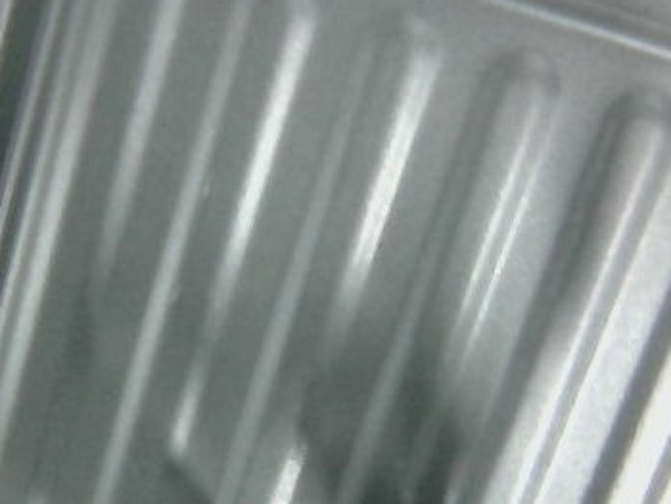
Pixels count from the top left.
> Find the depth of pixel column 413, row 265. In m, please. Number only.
0.146
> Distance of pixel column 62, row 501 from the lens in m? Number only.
0.149
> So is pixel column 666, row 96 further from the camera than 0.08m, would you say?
Yes
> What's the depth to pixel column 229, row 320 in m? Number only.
0.146
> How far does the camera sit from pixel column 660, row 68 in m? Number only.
0.143
